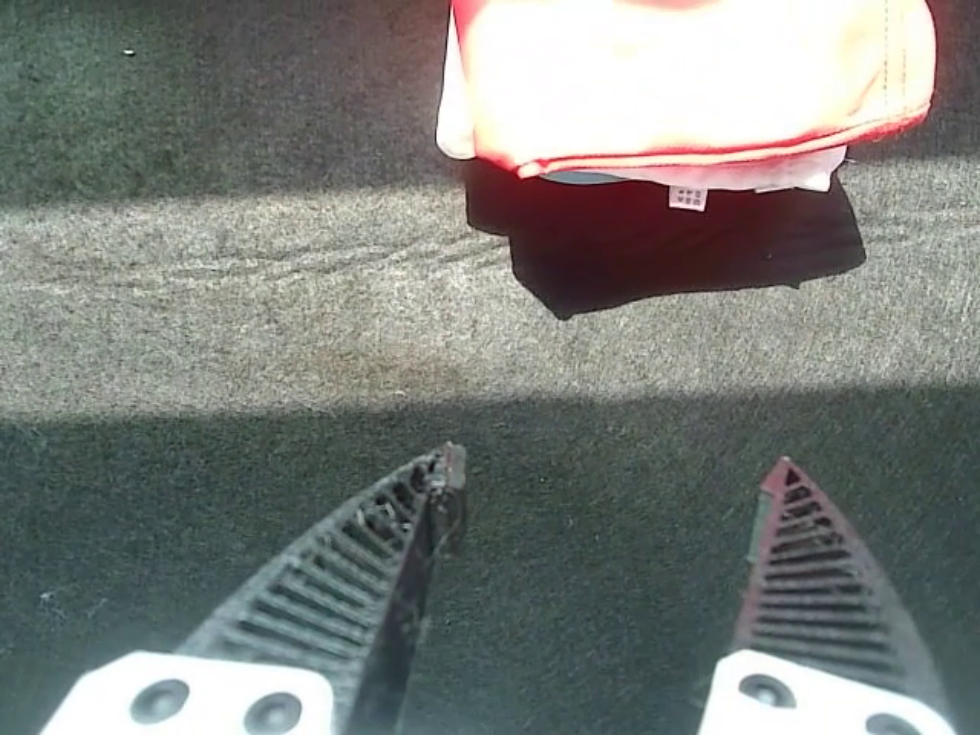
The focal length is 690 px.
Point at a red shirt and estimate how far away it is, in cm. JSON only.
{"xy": [691, 68], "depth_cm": 22.3}
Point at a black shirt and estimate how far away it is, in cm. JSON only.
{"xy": [674, 253], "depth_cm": 30.6}
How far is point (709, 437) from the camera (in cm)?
30.0
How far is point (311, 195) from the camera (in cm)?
30.1
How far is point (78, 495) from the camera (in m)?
0.287
